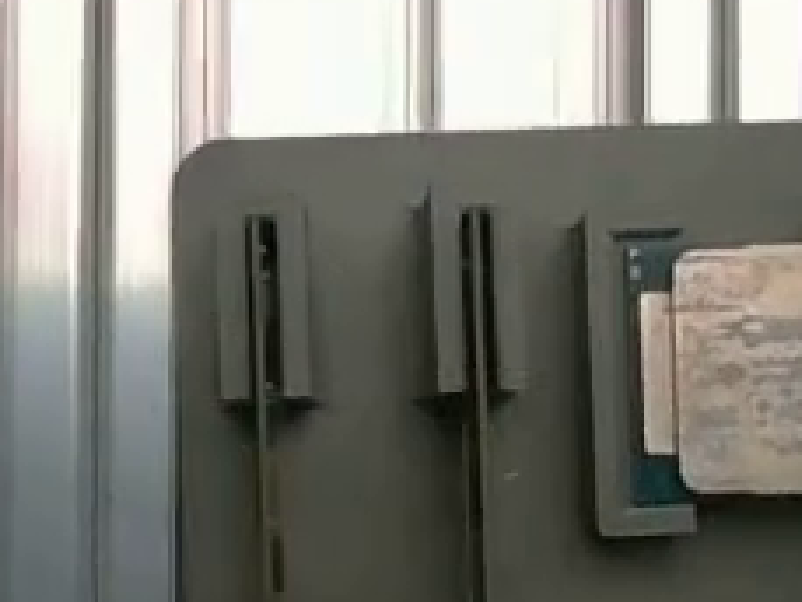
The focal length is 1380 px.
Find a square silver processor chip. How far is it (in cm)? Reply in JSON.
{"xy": [793, 337], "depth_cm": 23.9}
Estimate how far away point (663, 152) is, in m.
0.254
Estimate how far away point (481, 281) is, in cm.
23.3
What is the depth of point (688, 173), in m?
0.253
